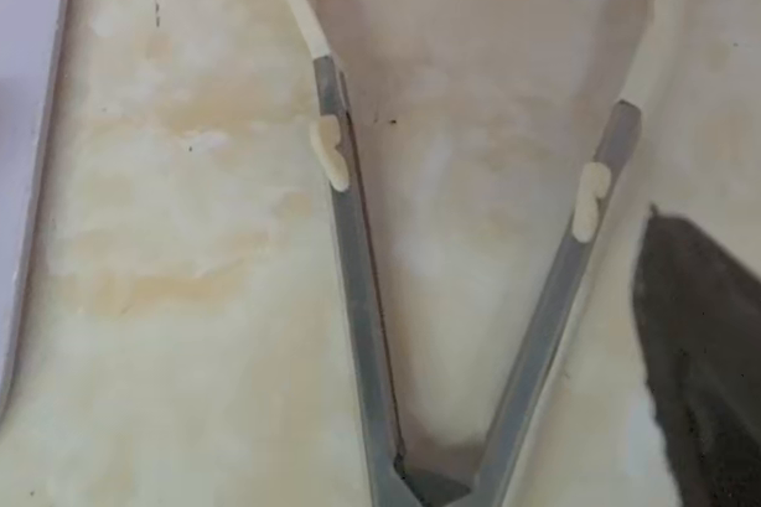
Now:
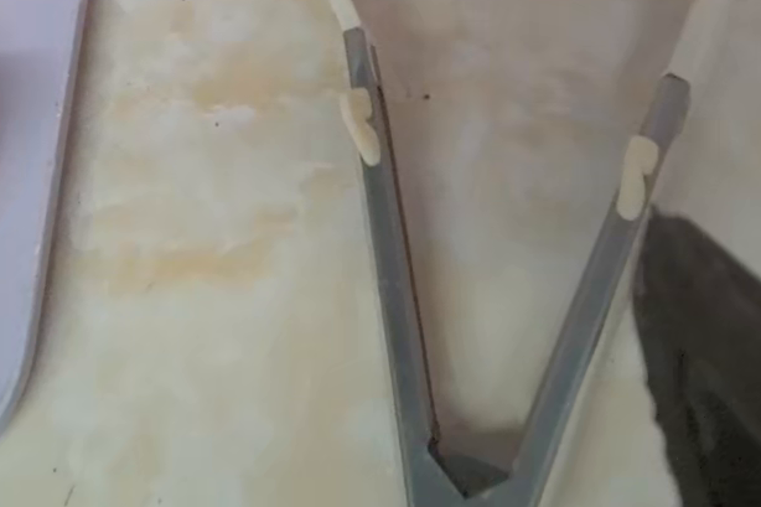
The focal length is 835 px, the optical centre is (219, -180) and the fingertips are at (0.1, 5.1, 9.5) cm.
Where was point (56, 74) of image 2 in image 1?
[32, 101]
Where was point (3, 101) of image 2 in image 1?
out of view
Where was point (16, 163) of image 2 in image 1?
out of view
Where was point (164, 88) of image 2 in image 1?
[138, 114]
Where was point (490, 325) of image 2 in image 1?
[452, 344]
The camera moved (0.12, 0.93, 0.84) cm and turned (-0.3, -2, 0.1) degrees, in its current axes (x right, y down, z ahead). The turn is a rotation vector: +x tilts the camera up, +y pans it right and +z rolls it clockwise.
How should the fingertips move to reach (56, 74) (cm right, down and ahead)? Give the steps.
Same point in image 1: (32, 101)
Lens distortion: small, but non-square pixels can throw off triangulation
Depth ≈ 31.1 cm
Right of the camera ≈ -6.1 cm
Down from the camera ≈ 8.9 cm
Offset = (right, down, depth) − fingertips = (-6.1, 8.9, 31.1) − (0.1, 5.1, 9.5) = (-6.2, 3.8, 21.6) cm
Between the fingers? no
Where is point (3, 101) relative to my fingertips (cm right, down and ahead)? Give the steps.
Same point in image 1: out of view, so can't triangulate
Depth ≈ 31.1 cm
Right of the camera ≈ -8.1 cm
Down from the camera ≈ 9.8 cm
Offset = (right, down, depth) − fingertips = (-8.1, 9.8, 31.1) − (0.1, 5.1, 9.5) = (-8.2, 4.7, 21.6) cm
Between the fingers? no
